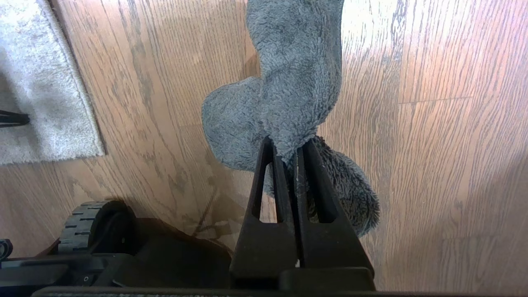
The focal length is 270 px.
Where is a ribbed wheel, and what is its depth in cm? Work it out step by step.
Pixel: (90, 215)
Edge pixels: (75, 209), (99, 236)
Apparent span = √((99 - 75)² + (236 - 209)²) = 36 px
True span ≈ 6.3 cm
Depth = focal length × true span / apparent span = 270 × 6.3 / 36 = 47.2 cm
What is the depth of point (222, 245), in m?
0.570
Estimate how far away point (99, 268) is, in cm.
36.2
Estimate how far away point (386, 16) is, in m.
0.403
